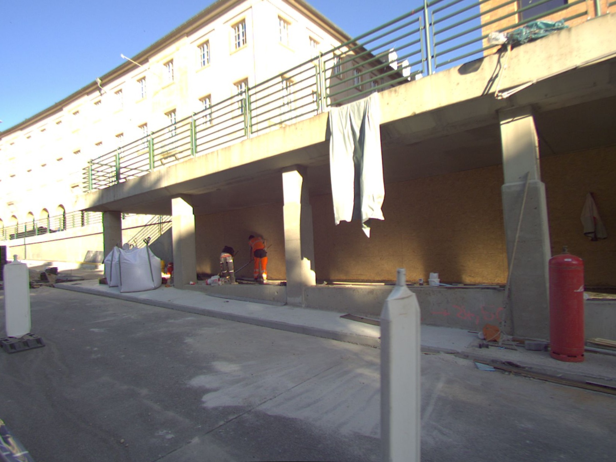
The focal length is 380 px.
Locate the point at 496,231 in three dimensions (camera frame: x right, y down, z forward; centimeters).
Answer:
(441, 1, 919)

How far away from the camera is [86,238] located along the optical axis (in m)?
23.9

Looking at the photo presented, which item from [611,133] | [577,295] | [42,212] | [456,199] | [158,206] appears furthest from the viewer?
[42,212]

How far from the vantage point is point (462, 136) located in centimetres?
696

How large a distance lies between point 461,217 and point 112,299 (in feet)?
30.5

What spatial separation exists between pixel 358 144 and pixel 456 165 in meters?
3.80

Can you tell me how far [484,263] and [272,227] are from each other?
7.00 m

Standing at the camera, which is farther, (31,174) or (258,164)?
(31,174)

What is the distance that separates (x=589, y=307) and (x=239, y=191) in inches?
336

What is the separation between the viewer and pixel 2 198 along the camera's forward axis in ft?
143

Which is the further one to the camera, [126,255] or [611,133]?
[126,255]

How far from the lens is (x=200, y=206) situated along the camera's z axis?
1325cm

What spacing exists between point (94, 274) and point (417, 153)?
1904 centimetres

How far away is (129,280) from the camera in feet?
32.8

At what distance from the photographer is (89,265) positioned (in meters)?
23.0

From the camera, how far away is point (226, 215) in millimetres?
15100

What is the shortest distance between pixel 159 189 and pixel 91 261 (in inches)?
640

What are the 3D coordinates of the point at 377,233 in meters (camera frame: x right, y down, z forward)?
(1.99, 0.07, 11.12)

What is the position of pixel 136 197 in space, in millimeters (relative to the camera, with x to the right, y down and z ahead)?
(-4940, -946, 10906)

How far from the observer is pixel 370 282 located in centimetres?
1122

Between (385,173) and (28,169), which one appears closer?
(385,173)

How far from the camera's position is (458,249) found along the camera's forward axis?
9691 mm

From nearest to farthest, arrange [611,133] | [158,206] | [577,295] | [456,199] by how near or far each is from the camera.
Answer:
[577,295], [611,133], [456,199], [158,206]
